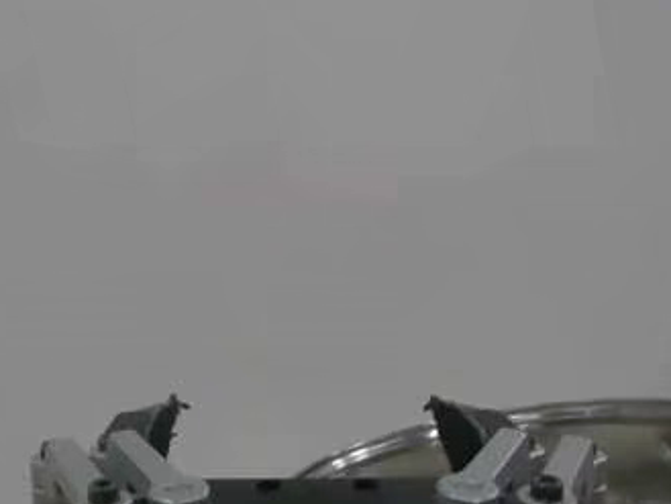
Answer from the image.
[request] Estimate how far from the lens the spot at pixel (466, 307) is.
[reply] The depth is 75.8 centimeters.
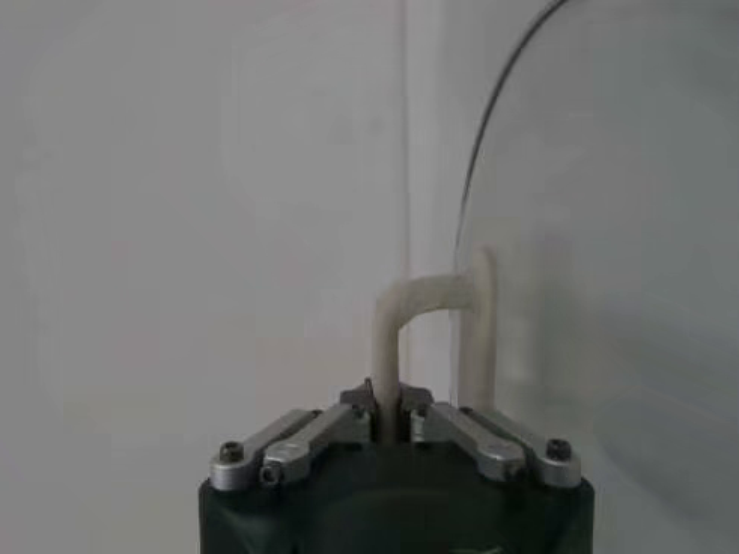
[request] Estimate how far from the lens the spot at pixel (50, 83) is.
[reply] The depth is 42.4 centimeters.
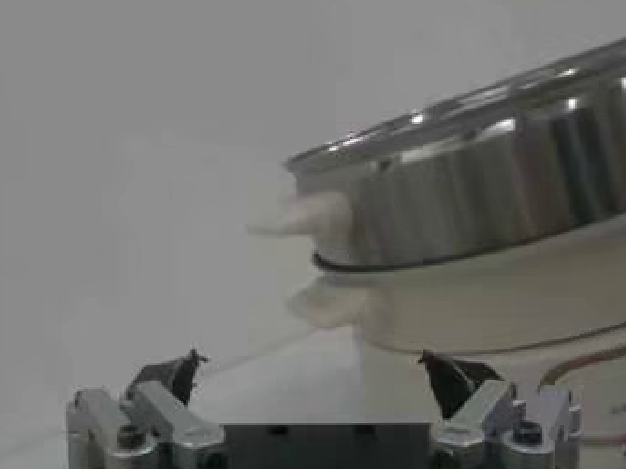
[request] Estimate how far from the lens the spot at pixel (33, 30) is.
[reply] The depth is 60.2 centimeters.
